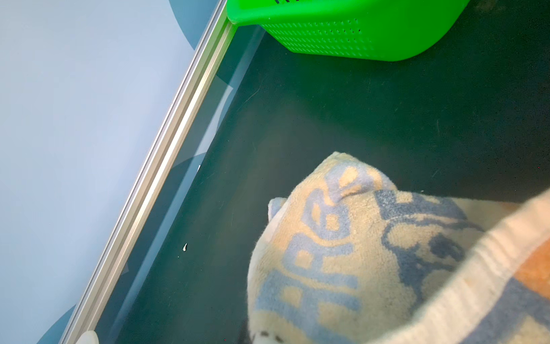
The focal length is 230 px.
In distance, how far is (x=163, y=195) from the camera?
1.171 ft

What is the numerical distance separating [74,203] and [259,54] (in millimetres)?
351

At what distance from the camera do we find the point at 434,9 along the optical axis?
0.187 meters

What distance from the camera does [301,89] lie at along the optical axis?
30.4 cm

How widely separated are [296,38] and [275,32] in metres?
0.032

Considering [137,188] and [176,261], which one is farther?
[176,261]

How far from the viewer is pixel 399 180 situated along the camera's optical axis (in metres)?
0.194

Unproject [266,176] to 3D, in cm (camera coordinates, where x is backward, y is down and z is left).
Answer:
(-28.4, 0.8, 1.3)

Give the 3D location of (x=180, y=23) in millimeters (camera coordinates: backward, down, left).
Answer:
(-321, -191, 133)

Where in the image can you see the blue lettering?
(316, 265)

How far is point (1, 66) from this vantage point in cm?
21.8

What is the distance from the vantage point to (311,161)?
25.3 centimetres

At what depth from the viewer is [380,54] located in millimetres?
220

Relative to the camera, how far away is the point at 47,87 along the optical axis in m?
0.244

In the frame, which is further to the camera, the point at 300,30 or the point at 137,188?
the point at 137,188

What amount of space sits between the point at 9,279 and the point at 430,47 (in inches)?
21.20

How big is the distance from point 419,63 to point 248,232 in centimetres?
22.8

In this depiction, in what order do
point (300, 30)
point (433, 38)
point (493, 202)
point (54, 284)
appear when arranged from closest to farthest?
point (493, 202) → point (433, 38) → point (300, 30) → point (54, 284)
